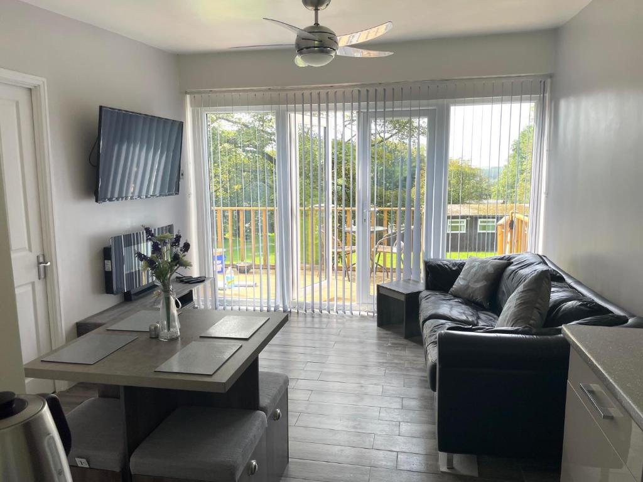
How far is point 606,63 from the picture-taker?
324cm

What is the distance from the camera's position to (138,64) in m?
4.41

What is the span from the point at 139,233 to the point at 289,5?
2282mm

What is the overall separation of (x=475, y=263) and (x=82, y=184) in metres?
3.32

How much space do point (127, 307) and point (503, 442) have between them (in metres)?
3.09

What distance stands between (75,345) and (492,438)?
2.03 meters

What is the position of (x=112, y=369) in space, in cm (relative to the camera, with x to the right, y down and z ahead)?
(-81, 50, 184)

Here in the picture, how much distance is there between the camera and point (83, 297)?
3.72m

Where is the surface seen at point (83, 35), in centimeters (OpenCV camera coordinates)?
(-184, -159, 368)

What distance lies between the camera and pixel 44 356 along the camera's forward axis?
6.61ft

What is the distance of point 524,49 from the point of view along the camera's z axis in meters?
4.44

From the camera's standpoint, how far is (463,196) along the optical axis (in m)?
4.73

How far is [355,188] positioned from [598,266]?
2410mm

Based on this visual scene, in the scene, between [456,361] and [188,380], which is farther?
[456,361]

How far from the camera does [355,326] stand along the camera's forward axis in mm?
4805

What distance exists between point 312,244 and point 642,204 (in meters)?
3.12

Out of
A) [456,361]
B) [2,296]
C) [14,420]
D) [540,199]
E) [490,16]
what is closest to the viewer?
[14,420]

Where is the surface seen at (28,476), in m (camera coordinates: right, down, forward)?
(-0.40, 0.32, 0.64)

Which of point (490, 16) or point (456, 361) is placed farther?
point (490, 16)

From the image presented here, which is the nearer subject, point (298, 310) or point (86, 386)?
point (86, 386)

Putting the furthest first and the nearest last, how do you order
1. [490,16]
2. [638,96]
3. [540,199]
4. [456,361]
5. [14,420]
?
1. [540,199]
2. [490,16]
3. [638,96]
4. [456,361]
5. [14,420]

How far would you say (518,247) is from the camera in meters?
4.73

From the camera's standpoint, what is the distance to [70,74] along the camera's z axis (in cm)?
354
